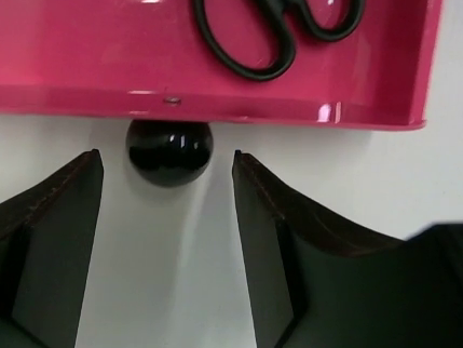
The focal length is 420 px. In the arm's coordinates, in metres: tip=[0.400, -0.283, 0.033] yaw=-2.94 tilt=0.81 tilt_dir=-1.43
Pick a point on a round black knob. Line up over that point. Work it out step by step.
Round black knob: at (168, 151)
Where the gripper would land: (166, 164)
Error right in the picture: about 0.001 m
Error up in the picture: about 0.006 m
Picture right, in the arm's axes = (cos(yaw), sin(yaw)) = (cos(-2.94), sin(-2.94)) = (-0.980, -0.200)
Picture up, in the arm's axes = (-sin(yaw), cos(yaw)) = (0.200, -0.980)
Move = error right * picture right + error up * picture up = 0.001 * (-0.980, -0.200) + 0.006 * (0.200, -0.980) = (0.000, -0.006) m
Goal = tip + move = (0.400, -0.283) + (0.000, -0.006) = (0.400, -0.289) m
Distance to move = sqrt(0.000^2 + (-0.006)^2) = 0.006 m
Lined up to begin with (within 0.02 m)? 0.006 < 0.02, so yes
